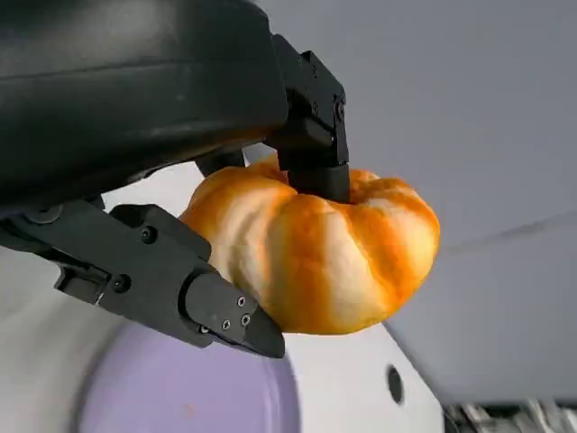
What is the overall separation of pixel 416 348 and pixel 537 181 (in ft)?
1.108

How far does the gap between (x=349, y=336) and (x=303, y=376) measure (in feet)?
0.408

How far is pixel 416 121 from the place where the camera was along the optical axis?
16.61 inches

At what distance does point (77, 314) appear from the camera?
0.770 ft

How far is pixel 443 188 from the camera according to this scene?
1.482 ft

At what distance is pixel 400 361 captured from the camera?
58.6 cm

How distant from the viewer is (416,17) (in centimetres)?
36.9

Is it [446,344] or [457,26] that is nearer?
[457,26]

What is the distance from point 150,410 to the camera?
241 millimetres

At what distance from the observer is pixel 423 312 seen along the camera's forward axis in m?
0.561

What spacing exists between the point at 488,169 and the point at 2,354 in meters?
0.475

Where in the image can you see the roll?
[325,248]

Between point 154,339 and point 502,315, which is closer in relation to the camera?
point 154,339

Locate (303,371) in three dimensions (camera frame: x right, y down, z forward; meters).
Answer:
(0.011, 0.169, 0.390)

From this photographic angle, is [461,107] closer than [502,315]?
Yes

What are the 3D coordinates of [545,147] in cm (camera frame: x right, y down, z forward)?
(28.0, -7.8, 39.0)

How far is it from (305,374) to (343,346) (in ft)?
0.311

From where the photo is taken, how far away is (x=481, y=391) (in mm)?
601
